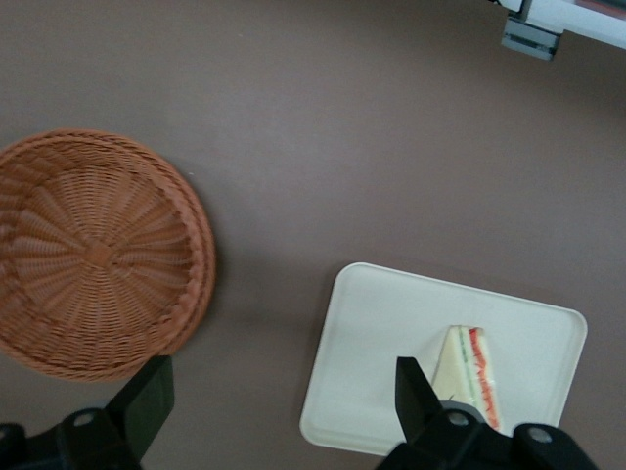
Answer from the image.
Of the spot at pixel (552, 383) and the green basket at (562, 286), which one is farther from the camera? Not in frame.
In this picture, how far from the camera is the round reddish-brown wicker basket at (98, 255), in millimeters? Number only. 471
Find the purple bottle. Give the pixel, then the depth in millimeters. No purple bottle in view.
Give a pixel on a sandwich, and its distance along the optical axis in millimeters. (472, 377), 479 millimeters
Where in the image do you see a cream tray, and how far from the camera (in millimeters)? (391, 324), 525 millimeters
